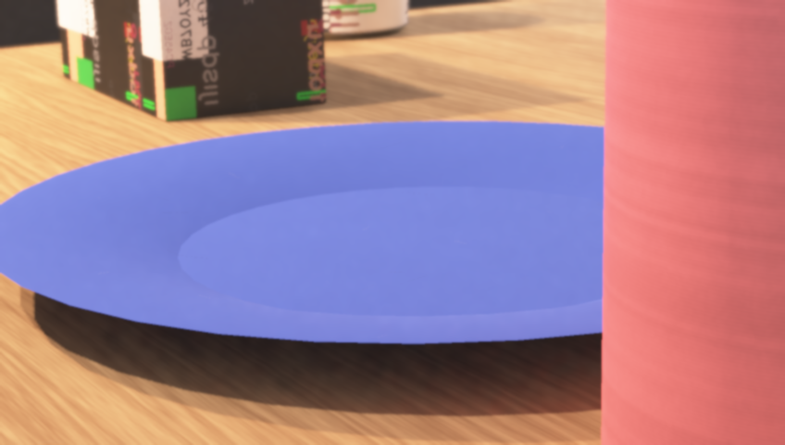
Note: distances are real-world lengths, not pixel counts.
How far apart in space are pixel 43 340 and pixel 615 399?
0.145 metres

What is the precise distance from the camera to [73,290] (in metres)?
0.343

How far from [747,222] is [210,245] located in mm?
208

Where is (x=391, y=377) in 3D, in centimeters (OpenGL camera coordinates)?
(0.0, -3.1, -32.7)

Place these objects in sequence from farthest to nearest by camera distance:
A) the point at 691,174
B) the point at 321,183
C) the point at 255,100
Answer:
the point at 255,100, the point at 321,183, the point at 691,174

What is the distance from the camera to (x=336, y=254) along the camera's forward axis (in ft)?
1.323

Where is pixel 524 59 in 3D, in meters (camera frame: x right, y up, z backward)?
(0.060, 0.074, -0.734)

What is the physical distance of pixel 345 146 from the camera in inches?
19.46

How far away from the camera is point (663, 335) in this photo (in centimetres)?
24.6

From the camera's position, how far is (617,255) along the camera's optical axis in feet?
0.842

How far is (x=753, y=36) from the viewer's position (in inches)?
8.81

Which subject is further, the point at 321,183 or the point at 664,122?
the point at 321,183

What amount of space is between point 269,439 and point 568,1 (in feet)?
2.255

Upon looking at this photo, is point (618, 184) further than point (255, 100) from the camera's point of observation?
No

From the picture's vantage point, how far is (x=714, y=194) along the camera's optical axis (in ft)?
0.765

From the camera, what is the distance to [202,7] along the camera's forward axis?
60.1 centimetres

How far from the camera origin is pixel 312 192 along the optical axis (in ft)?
1.531

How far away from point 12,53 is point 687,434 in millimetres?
603

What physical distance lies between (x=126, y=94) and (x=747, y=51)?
17.42 inches

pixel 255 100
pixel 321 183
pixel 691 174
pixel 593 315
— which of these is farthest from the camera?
pixel 255 100

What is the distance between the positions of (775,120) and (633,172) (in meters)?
0.029

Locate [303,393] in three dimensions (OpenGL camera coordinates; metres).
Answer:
(-0.018, -0.034, -0.319)
